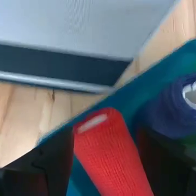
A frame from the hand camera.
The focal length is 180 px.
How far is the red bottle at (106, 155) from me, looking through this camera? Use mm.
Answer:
126 mm
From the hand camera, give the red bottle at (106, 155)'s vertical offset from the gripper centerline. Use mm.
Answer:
down by 25 mm
